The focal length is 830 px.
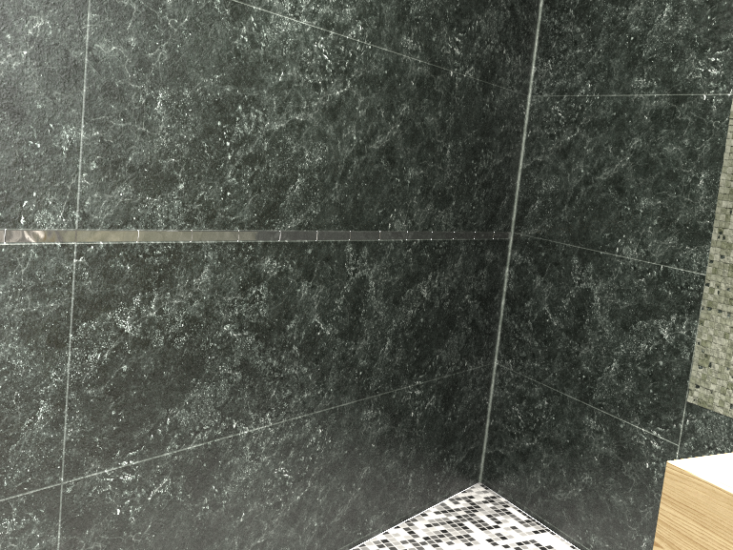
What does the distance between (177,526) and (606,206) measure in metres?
1.71

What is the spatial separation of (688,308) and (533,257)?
2.72 feet

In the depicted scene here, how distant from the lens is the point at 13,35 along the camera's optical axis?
5.49 feet

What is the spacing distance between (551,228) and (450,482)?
3.57 feet

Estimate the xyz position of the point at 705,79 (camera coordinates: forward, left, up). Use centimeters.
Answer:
(247, -105, 61)

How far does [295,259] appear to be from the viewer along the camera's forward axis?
2.37 meters

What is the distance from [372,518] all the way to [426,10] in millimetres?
1702

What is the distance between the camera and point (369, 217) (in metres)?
2.60

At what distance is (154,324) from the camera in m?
2.03

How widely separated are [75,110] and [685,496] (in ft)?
4.87

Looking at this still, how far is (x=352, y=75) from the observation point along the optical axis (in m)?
2.43

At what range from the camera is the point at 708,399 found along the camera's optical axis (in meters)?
2.40

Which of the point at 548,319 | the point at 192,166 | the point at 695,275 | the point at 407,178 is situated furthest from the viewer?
the point at 548,319

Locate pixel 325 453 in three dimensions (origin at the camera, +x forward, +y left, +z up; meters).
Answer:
(2.63, 0.12, -0.55)

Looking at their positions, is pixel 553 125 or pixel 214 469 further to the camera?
pixel 553 125

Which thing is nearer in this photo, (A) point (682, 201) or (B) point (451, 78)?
(A) point (682, 201)

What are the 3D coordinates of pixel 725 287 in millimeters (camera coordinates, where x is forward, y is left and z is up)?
(2365, -1070, -36)

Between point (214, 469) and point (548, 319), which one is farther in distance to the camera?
point (548, 319)

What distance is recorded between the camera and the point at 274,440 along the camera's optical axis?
7.97 ft

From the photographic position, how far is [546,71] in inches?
126

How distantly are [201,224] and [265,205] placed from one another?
21 cm

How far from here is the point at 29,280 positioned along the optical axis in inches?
69.9

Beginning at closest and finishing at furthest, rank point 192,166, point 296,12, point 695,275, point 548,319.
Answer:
point 192,166 → point 296,12 → point 695,275 → point 548,319
